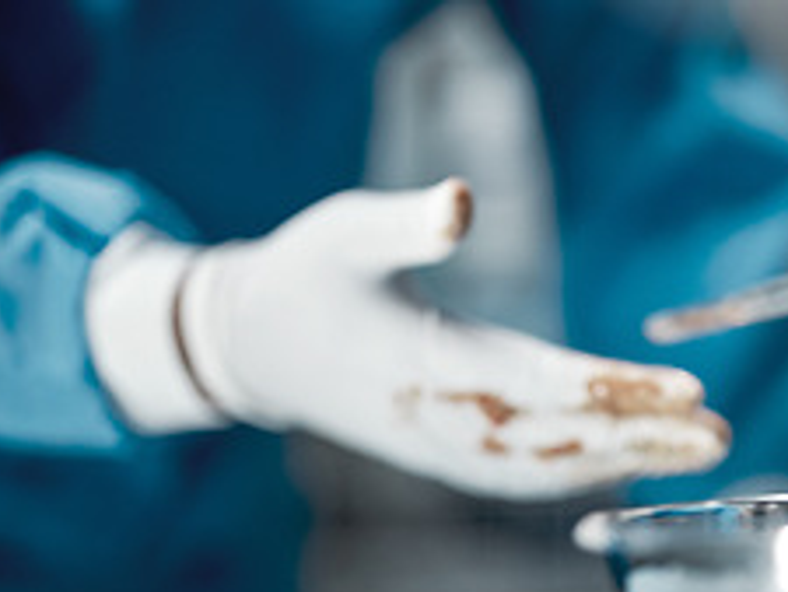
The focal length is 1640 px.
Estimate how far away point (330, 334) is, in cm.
61.7
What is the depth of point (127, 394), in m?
0.64
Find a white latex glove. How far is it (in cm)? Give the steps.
Location: (376, 355)
Edges: (96, 285), (726, 446)
Span in pixels = sqrt((726 - 96)**2 + (446 - 285)**2) = 650 px
Real span ~ 24.4 cm
Distance = focal length * real span / span in pixels = 1640 * 24.4 / 650 = 61.6 cm
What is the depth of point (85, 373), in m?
0.62
